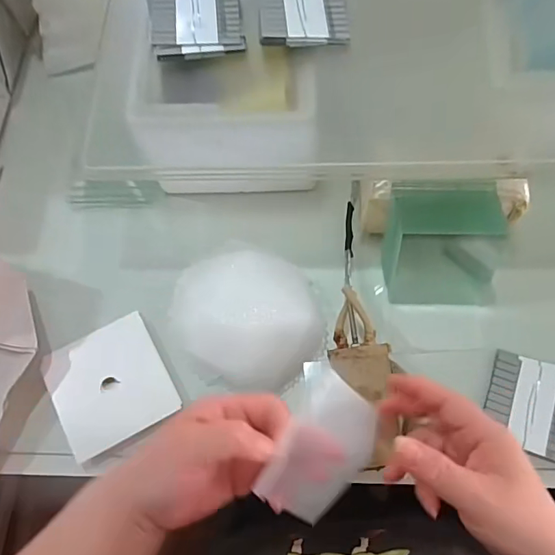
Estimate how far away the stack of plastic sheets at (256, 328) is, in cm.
44.3
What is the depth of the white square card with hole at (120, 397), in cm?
42.6
